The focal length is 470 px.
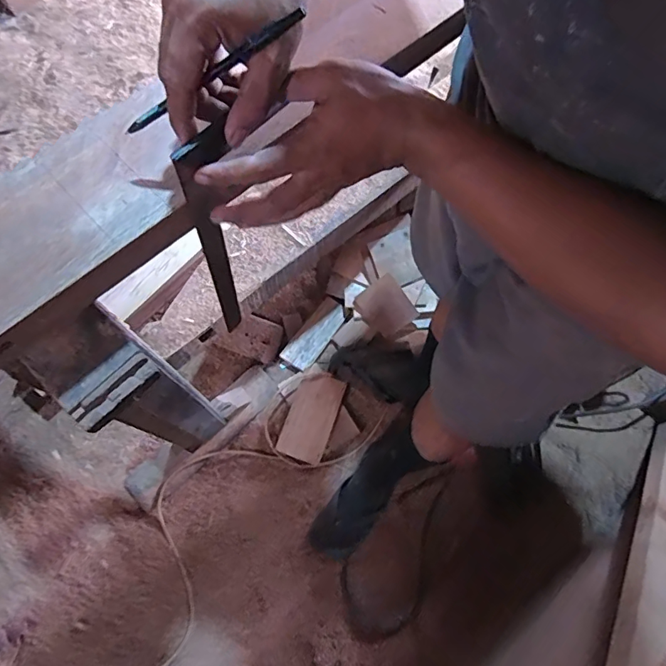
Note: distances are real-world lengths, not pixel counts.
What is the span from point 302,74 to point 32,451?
3.618 feet

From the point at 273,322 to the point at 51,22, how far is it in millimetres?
1372

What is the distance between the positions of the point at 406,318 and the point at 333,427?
0.324 metres

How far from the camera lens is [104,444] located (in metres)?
1.103

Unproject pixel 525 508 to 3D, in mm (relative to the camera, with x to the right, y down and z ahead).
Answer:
(395, 360, 975)

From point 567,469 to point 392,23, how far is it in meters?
0.979

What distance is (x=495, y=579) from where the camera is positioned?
936 mm

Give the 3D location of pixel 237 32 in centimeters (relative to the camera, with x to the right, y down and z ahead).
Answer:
(-6.1, -19.1, 30.1)

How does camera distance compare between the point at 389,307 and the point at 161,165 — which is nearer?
the point at 161,165

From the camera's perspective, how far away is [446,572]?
38.07 inches

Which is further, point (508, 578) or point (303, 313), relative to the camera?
point (303, 313)

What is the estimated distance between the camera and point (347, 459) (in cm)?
109.1

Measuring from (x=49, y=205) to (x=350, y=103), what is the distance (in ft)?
0.807

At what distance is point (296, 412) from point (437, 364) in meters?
0.494

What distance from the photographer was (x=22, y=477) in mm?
1056

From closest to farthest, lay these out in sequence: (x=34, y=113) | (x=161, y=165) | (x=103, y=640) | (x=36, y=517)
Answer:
(x=161, y=165), (x=103, y=640), (x=36, y=517), (x=34, y=113)

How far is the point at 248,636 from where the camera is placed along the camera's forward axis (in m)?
0.932

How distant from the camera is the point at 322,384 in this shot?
1.137m

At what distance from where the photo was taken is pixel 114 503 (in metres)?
1.028

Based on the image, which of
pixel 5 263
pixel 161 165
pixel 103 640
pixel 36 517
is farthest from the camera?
pixel 36 517

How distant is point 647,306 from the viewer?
258 mm

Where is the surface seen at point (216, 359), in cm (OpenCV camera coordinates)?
(-29.1, 6.5, 118.7)

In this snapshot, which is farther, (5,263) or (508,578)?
(508,578)
